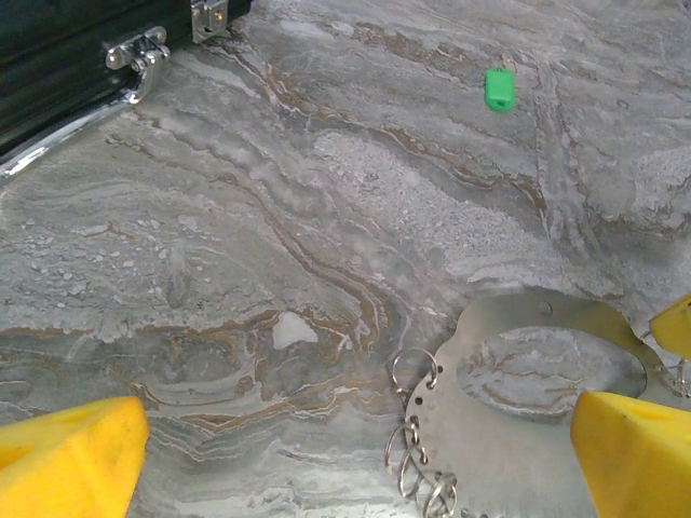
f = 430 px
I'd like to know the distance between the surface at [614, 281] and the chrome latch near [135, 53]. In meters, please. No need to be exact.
~0.32 m.

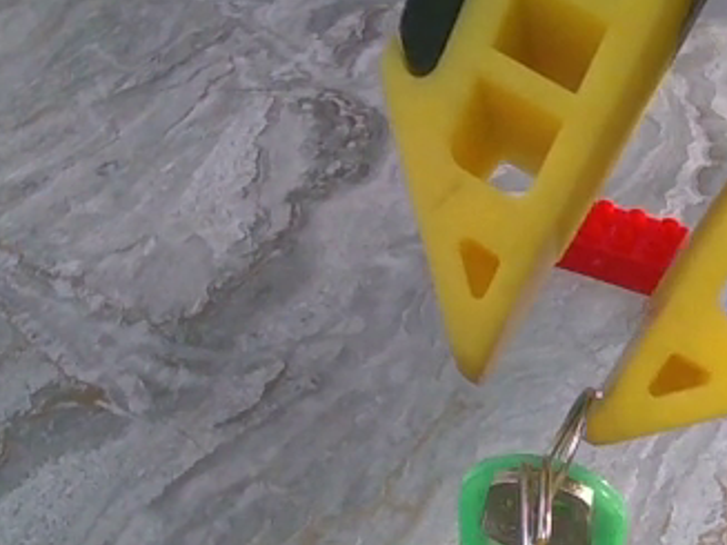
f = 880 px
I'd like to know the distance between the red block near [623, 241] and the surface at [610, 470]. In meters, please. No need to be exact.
~0.11 m.

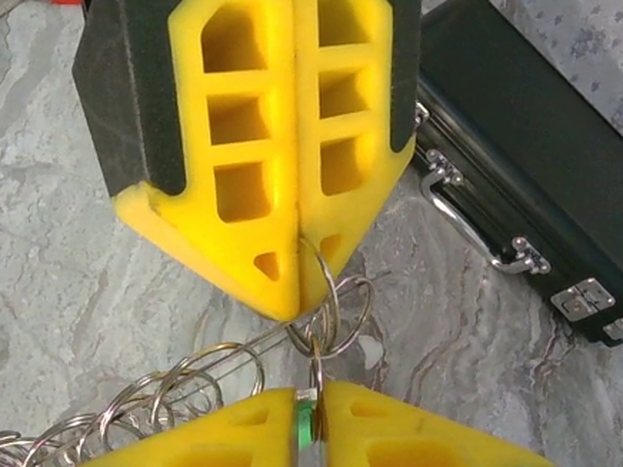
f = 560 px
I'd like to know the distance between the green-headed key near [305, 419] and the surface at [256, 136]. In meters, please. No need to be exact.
~0.04 m.

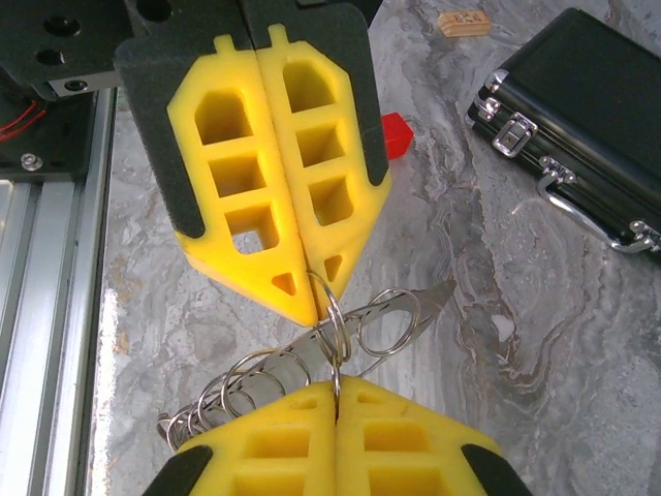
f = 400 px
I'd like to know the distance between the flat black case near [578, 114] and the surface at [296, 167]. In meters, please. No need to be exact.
~0.36 m.

